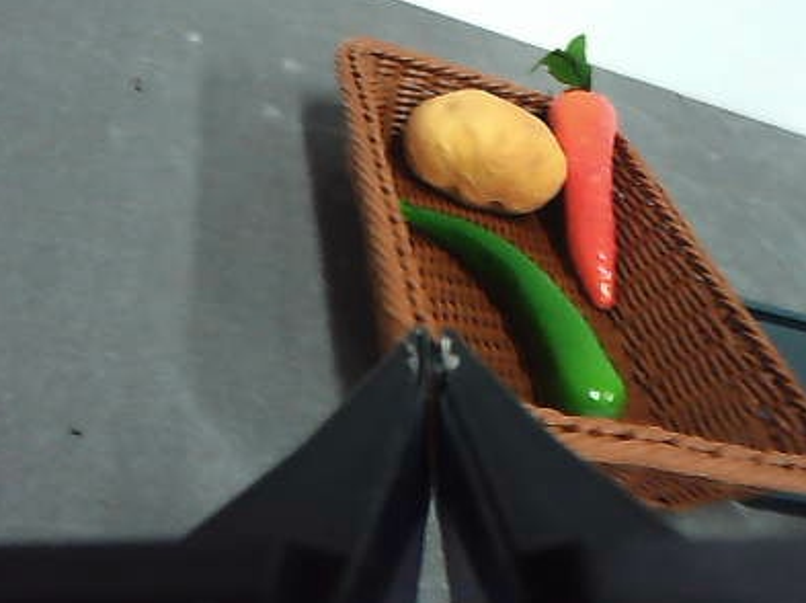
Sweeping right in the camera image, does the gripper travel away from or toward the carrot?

toward

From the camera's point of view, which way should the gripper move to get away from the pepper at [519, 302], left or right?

left

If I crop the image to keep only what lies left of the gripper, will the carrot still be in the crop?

no

